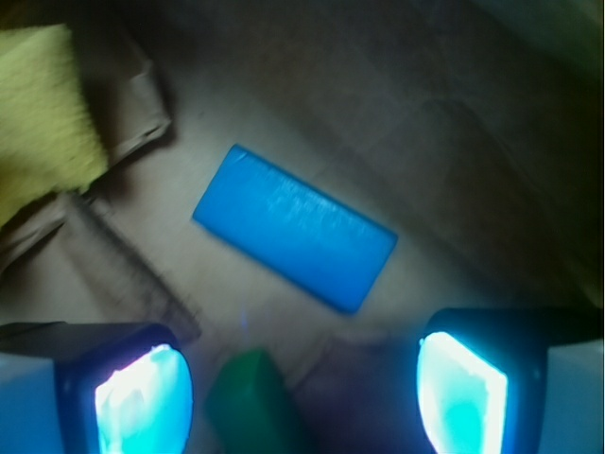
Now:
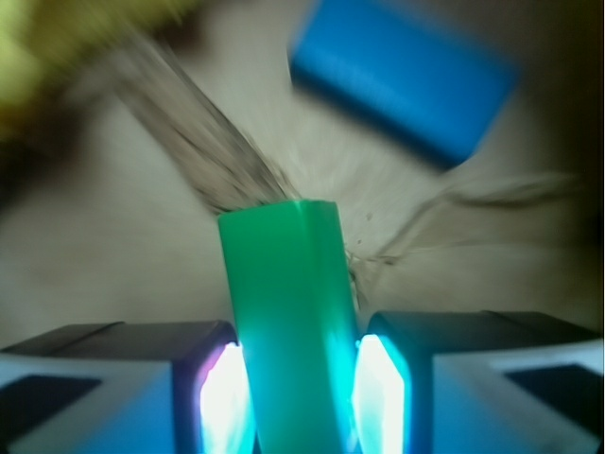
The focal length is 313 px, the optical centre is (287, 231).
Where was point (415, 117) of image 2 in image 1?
[305, 275]
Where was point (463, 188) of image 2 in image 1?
[363, 328]
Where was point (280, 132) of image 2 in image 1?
[195, 271]
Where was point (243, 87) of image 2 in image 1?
[163, 230]
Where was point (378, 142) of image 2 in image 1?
[284, 281]
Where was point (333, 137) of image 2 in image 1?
[243, 276]
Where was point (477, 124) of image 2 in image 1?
[366, 281]
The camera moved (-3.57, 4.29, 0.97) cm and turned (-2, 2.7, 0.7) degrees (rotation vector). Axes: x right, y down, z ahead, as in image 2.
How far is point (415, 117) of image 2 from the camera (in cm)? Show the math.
In image 1: (305, 275)
Lens distortion: small
Without the rotation = (305, 275) rotated by (2, -2.7, -0.7) degrees = (291, 264)
Disparity in y = 264 - 117 = 147 px
Pixels from centre = 264 - 231 = 33 px
Depth = (focal length * move down - pixels from centre * move ahead) / disparity = (313 * 4.29 - 33 * 0.97) / 147 = (1342.77 - 32.01) / 147 = 1310.76 / 147 = 8.9 cm
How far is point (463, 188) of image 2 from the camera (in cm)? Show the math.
In image 1: (363, 328)
Lens distortion: small
Without the rotation = (363, 328) rotated by (2, -2.7, -0.7) degrees = (348, 314)
Disparity in y = 314 - 188 = 126 px
Pixels from centre = 314 - 231 = 83 px
Depth = (focal length * move down - pixels from centre * move ahead) / disparity = (313 * 4.29 - 83 * 0.97) / 126 = (1342.77 - 80.51) / 126 = 1262.26 / 126 = 10.0 cm
